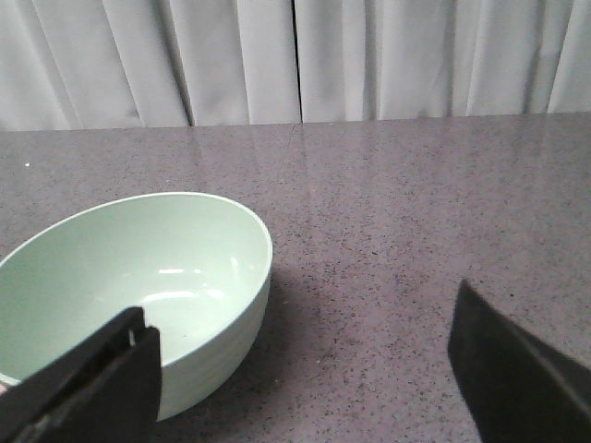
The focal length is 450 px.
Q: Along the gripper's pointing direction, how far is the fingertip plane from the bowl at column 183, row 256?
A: About 10.7 in
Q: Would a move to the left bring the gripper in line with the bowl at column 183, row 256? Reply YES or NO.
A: YES
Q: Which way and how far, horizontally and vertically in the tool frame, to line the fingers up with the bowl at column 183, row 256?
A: 4.1 in left / 4.4 in down
